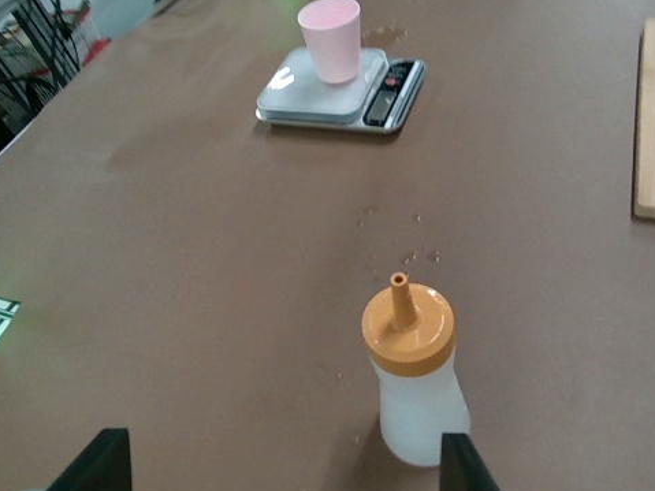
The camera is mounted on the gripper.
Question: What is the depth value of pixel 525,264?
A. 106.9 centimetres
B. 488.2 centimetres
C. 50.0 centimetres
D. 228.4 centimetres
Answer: C

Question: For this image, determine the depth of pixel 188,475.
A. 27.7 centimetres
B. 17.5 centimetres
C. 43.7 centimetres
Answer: C

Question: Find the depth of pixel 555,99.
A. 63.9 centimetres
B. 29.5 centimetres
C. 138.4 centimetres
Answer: A

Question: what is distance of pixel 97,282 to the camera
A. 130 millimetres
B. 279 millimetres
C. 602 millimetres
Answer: C

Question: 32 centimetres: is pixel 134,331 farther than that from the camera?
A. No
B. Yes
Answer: B

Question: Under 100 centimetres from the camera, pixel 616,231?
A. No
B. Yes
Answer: B

